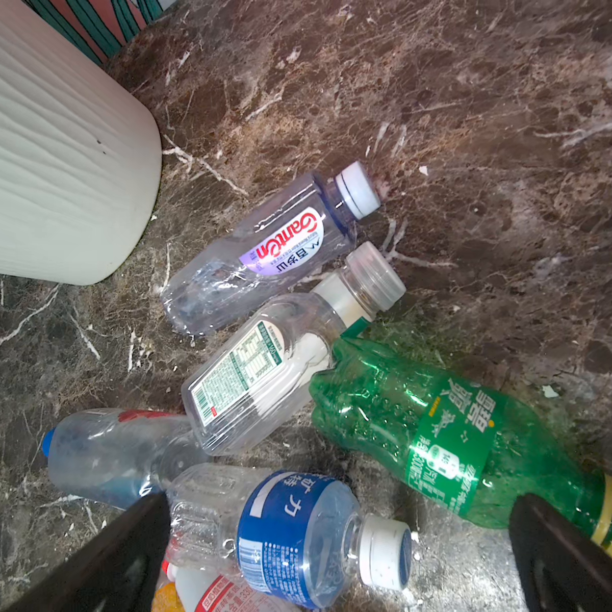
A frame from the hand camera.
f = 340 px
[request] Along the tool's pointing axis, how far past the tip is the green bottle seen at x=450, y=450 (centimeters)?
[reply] 5.1 cm.
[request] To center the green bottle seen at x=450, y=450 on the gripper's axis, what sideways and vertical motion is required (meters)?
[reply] 0.052 m to the right; 0.032 m down.
